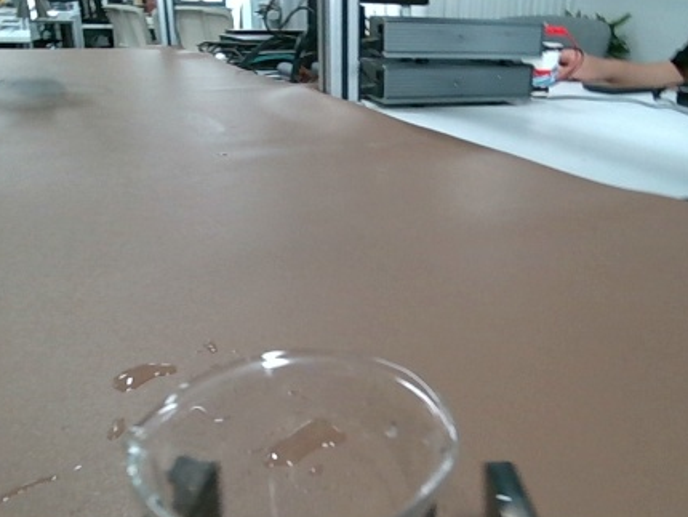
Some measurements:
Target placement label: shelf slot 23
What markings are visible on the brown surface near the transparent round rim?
Several shiny, wet-looking droplets and small puddles are visible on the brown surface.

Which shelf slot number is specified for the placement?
The specified shelf slot number is 23.

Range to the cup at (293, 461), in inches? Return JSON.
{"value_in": 6.9}

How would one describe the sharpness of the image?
Somewhat soft and slightly blurry.

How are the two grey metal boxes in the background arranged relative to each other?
One grey metal box is positioned above the other.

